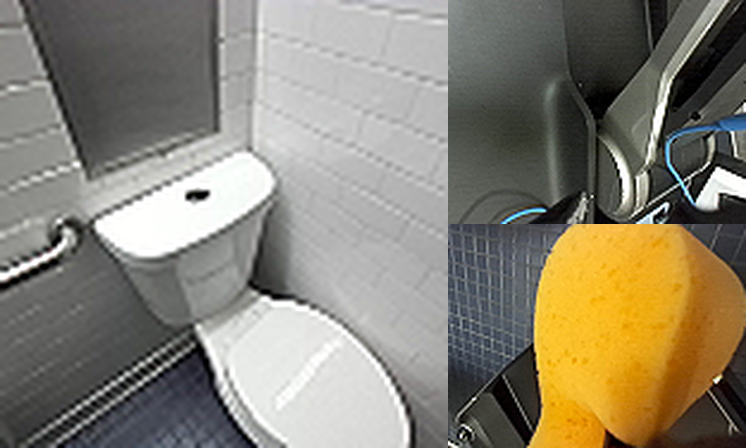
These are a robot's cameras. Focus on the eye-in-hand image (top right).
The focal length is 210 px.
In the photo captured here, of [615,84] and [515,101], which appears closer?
[515,101]

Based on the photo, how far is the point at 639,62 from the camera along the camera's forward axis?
363 mm

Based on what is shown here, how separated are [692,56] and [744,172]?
0.872 meters

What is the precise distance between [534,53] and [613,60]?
0.446 ft

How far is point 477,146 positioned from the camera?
211 millimetres

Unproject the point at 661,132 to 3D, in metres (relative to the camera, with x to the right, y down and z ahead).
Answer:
(0.063, 0.020, 0.204)

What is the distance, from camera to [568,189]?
0.266 meters

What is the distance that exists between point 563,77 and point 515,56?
0.054 metres

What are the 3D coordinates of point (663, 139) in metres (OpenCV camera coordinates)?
(0.066, 0.027, 0.208)

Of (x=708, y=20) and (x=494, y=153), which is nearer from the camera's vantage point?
(x=708, y=20)

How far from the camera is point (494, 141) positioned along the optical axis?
21.9cm

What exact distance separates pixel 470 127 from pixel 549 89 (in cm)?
8.5

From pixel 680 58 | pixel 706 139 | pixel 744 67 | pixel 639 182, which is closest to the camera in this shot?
pixel 744 67

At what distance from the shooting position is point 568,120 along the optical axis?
24.4cm

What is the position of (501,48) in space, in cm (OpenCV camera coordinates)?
(-9.1, -6.1, 21.3)

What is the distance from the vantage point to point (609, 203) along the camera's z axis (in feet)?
0.828

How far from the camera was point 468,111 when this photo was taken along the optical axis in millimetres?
203

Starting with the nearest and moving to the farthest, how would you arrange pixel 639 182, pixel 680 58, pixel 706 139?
pixel 680 58, pixel 639 182, pixel 706 139

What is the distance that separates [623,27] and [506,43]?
0.191 m

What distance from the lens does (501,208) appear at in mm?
232

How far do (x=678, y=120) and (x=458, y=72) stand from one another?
201 mm

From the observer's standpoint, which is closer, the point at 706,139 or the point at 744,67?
the point at 744,67

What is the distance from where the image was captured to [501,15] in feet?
0.685
